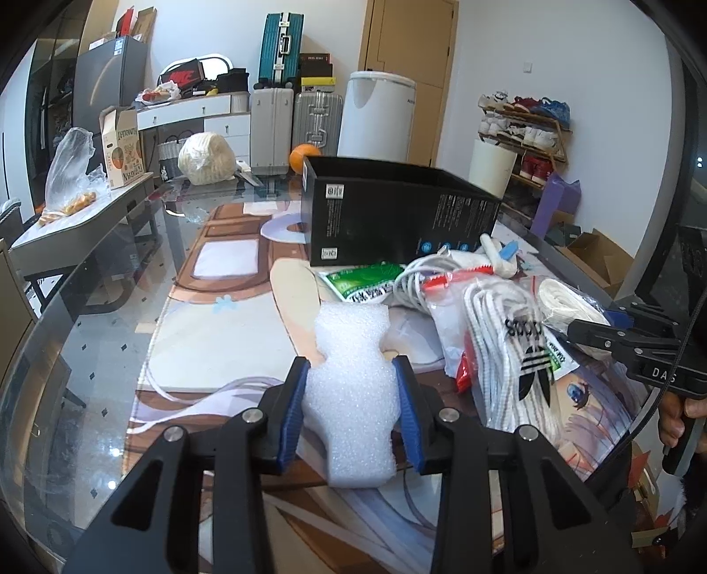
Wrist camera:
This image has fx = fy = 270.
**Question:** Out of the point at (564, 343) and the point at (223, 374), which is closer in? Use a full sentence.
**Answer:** In this photo, of the point at (564, 343) and the point at (223, 374), the one closer to the camera is the point at (223, 374).

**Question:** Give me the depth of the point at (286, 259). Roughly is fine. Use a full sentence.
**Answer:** Seen from the camera, the point at (286, 259) lies at a depth of 225 mm.

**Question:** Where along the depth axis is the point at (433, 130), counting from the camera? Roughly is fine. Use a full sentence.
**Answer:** From where the picture was taken, the point at (433, 130) is about 2314 mm away.

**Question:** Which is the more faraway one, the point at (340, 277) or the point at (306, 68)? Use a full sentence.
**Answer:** Comparing the point at (306, 68) and the point at (340, 277), the more distant object is the point at (306, 68).

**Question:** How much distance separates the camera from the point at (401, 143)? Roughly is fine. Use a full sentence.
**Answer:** Measured from the camera, the point at (401, 143) is 456 mm away.

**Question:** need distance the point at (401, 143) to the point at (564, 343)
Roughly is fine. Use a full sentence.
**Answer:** The point at (401, 143) and the point at (564, 343) are 442 mm apart.

